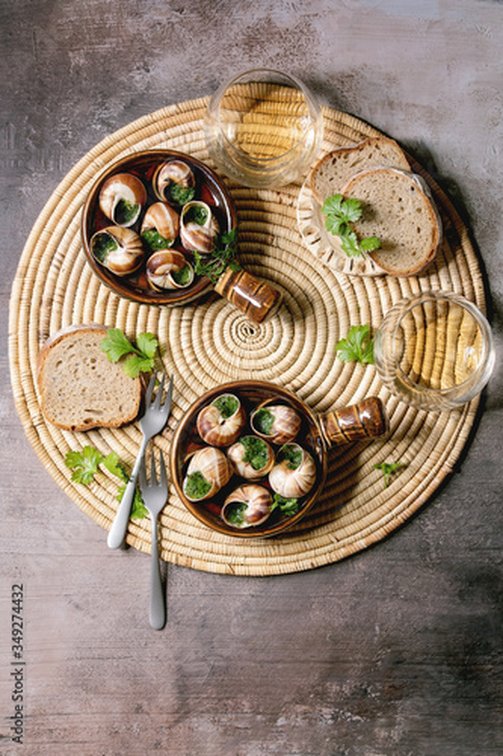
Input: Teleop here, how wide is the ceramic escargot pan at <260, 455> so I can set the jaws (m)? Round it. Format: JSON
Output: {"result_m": 0.12}
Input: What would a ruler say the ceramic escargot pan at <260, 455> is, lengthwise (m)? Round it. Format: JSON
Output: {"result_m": 0.17}
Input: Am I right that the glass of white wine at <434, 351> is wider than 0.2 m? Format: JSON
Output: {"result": false}
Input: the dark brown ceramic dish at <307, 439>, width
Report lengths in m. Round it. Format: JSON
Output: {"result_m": 0.11}
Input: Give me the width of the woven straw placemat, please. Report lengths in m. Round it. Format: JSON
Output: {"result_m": 0.40}
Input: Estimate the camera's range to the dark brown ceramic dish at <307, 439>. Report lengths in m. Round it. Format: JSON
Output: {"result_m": 0.70}
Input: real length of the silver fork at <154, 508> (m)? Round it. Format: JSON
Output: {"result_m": 0.15}
